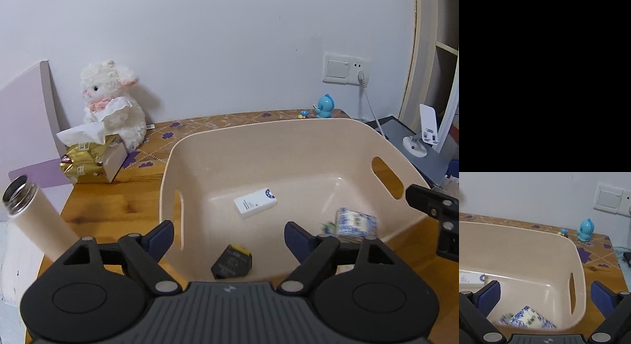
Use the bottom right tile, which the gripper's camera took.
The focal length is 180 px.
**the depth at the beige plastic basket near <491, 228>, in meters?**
Its depth is about 0.335 meters.

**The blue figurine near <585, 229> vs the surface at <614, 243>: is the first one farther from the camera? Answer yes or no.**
No.

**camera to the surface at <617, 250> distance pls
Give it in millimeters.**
Looks like 645 millimeters.

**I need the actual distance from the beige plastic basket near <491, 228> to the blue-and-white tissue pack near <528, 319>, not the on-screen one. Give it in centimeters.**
The distance is about 17.8 centimeters.

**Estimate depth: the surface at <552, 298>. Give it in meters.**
That's 0.357 meters.

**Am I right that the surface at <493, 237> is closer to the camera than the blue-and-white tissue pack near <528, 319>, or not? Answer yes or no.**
No.

